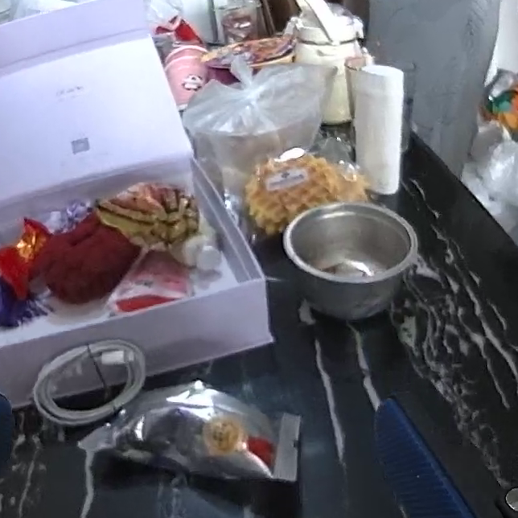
Tell me how wide the dark red fluffy scrunchie is.
=> 69 mm wide.
What's the depth of the steel bowl in this frame?
=> About 394 mm.
Quick one: depth of the dark red fluffy scrunchie?
=> It's roughly 394 mm from the lens.
Camera distance of the snack wrapper at column 198, row 429?
=> Estimated at 256 mm.
